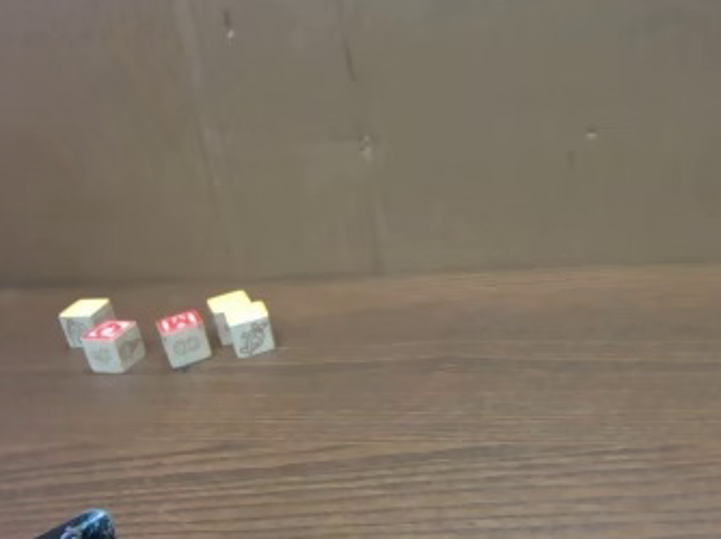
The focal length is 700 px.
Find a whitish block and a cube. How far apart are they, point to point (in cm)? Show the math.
Whitish block: at (89, 311), depth ≈ 56.3 cm
Cube: at (113, 348), depth ≈ 52.7 cm
Difference in the image plane ≈ 4.6 cm
Depth difference = 56.3 − 52.7 = 3.6 cm
Total distance = √(difference in the image plane² + depth difference²) = √(4.6² + 3.6²) = 5.8 cm
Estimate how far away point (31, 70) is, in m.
0.618
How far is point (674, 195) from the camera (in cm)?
57.9
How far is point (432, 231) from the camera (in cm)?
62.6
